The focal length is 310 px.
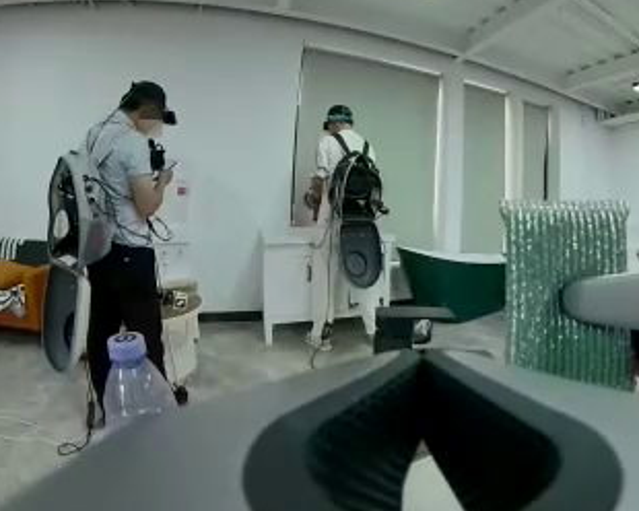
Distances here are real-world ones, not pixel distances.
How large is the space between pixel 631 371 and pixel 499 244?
373.3cm

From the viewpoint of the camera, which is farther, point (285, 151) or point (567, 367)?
point (285, 151)

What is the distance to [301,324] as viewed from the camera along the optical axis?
268.0 centimetres

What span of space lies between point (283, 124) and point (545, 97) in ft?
11.264

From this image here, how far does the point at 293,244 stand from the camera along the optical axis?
2296 mm

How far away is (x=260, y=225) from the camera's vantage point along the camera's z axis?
273.5cm

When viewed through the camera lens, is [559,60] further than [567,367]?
Yes

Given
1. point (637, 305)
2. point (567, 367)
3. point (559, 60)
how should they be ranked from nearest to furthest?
point (637, 305) < point (567, 367) < point (559, 60)

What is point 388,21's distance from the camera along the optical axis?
7.857 feet

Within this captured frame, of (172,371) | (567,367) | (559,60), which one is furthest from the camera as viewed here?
(559,60)

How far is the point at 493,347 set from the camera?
2024mm

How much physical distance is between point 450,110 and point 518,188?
1.308m

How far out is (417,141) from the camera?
9.715 feet

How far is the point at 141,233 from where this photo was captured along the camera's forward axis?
1317 millimetres

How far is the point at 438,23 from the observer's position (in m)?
2.389

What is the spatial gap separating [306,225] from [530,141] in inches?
119.56

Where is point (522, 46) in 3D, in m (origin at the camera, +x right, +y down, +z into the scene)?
(2.107, -2.297, 2.409)

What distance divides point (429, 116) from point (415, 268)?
5.522 feet

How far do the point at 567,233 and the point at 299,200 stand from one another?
2.737 metres

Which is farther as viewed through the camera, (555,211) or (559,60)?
(559,60)

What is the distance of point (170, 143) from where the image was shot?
2.476 metres

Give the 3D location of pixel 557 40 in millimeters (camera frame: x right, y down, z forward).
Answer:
(2350, -2236, 2087)

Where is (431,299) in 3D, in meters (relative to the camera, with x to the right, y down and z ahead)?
(0.952, 0.409, 2.599)
